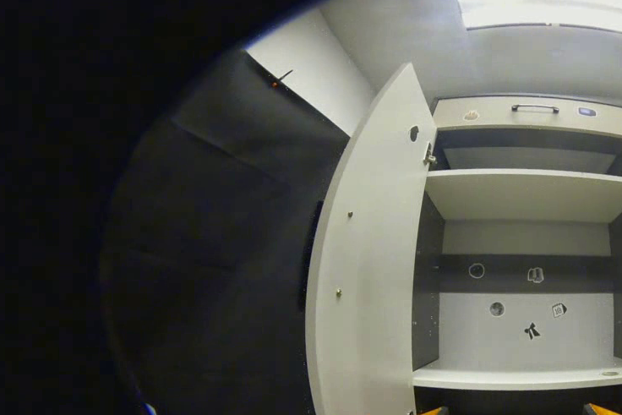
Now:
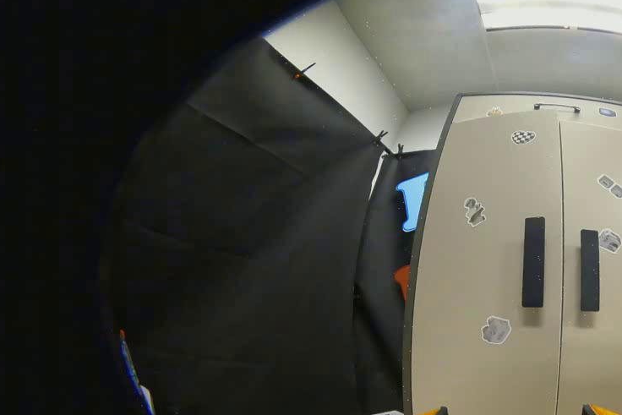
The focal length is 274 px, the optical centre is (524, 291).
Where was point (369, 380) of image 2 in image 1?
hidden
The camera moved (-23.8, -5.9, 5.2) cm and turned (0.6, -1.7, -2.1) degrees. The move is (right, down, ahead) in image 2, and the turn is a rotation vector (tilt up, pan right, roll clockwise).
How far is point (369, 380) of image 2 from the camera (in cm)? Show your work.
Same point in image 1: hidden, so can't triangulate
Depth ≈ 67.9 cm
